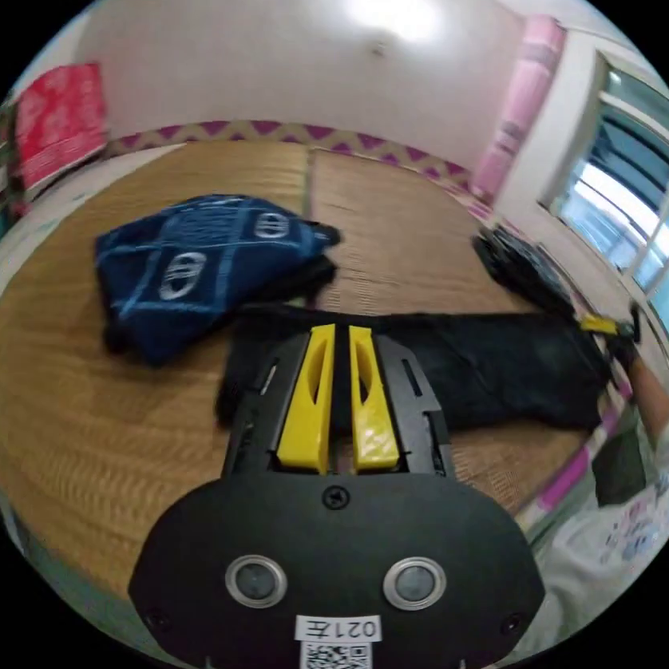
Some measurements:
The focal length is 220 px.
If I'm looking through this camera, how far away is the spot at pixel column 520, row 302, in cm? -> 48.8 cm
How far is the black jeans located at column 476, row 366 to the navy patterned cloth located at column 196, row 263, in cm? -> 42.9 cm
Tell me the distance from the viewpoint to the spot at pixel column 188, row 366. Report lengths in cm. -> 22.8 cm
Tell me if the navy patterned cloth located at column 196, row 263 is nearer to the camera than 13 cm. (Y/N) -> N
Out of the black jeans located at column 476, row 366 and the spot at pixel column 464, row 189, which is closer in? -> the black jeans located at column 476, row 366
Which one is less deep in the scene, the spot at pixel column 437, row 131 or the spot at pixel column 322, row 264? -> the spot at pixel column 322, row 264
